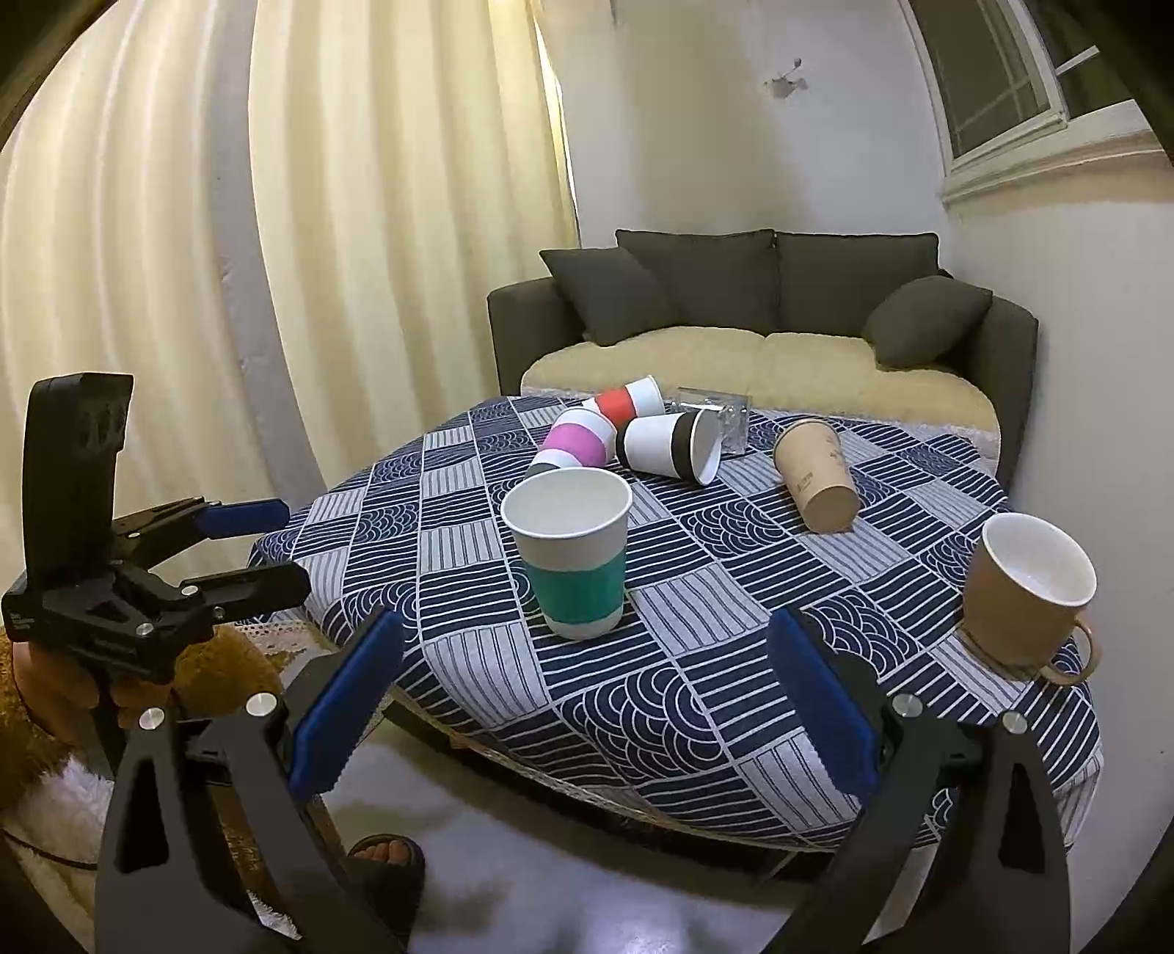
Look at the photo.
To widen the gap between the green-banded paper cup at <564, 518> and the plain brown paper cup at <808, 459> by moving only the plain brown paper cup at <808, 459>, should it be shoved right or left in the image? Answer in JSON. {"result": "right"}
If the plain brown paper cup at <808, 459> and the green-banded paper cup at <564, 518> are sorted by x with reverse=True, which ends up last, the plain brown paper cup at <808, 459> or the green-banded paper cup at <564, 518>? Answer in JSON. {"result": "the green-banded paper cup"}
